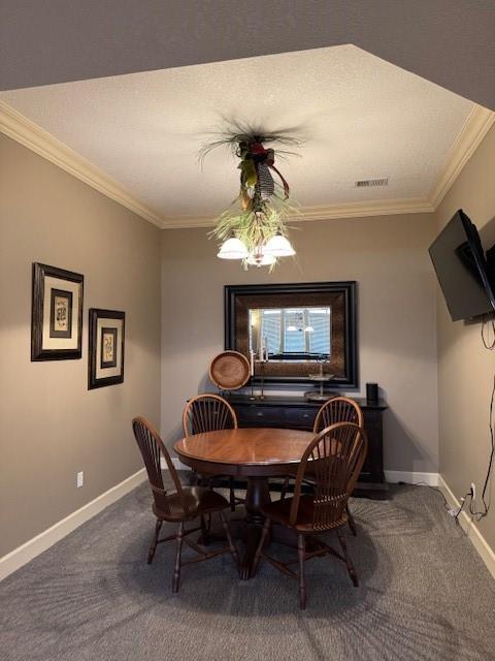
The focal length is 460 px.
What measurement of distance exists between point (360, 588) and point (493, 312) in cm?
169

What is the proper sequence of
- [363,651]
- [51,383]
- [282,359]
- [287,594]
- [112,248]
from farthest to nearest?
1. [282,359]
2. [112,248]
3. [51,383]
4. [287,594]
5. [363,651]

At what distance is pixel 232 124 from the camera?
9.35 ft

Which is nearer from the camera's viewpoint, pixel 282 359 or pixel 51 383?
pixel 51 383

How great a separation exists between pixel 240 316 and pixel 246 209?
1.90m

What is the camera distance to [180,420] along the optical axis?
16.3ft

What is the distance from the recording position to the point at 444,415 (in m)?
4.12

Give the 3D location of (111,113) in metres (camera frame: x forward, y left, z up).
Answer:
(2.73, 0.80, 1.28)

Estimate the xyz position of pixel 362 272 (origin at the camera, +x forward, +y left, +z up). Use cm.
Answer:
(463, -115, 59)

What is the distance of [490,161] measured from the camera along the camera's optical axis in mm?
2701

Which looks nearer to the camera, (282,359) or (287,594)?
(287,594)

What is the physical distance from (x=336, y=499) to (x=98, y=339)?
7.46 ft

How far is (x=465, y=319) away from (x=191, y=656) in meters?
2.52

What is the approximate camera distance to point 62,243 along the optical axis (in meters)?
3.29

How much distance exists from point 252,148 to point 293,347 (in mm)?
2260

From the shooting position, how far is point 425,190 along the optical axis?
13.6 ft

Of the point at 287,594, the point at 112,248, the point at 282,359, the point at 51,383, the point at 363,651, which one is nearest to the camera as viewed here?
the point at 363,651

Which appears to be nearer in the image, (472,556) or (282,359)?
(472,556)

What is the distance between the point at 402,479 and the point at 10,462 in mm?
3441

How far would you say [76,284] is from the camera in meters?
3.45

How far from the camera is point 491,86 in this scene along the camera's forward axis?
1492 mm

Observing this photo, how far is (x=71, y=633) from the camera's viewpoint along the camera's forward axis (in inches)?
85.8

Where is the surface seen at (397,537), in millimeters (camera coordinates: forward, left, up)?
(3238, -1054, -1452)
